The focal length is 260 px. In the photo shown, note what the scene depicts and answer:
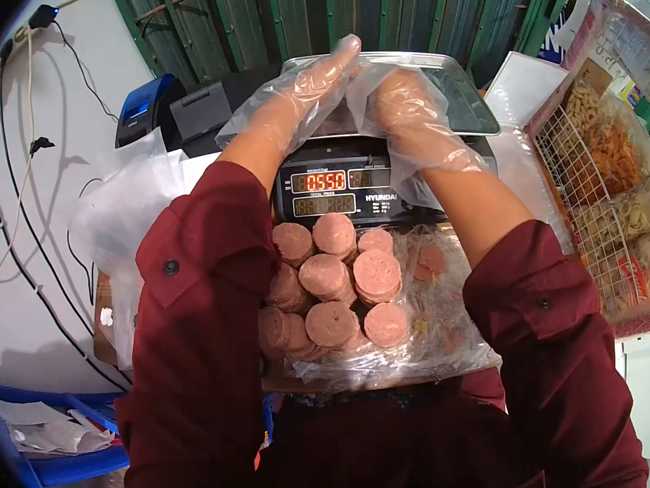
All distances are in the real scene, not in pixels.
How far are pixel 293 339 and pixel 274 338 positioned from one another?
0.066 ft

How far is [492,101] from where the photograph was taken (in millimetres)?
447

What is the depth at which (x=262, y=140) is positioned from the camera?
21.8cm

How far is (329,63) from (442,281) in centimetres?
31.3

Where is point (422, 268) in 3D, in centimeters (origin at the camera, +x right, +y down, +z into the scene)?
(13.5, 3.4, 34.5)

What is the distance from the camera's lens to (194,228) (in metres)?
0.17

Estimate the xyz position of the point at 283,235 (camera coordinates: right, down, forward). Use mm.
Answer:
(-43, -9, 271)

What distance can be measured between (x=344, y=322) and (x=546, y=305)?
17.1 centimetres

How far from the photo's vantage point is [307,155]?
1.119ft

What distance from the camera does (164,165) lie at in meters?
0.22

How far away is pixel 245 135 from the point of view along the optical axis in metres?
0.22

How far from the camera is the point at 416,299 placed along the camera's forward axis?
33.5 centimetres

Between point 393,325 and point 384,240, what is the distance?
0.347 ft

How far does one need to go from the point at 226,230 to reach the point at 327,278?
0.11 metres

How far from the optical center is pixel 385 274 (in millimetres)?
243

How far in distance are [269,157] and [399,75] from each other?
0.536ft

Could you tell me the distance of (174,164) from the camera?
284 millimetres

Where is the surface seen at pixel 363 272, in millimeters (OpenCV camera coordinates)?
(37, 27, 249)
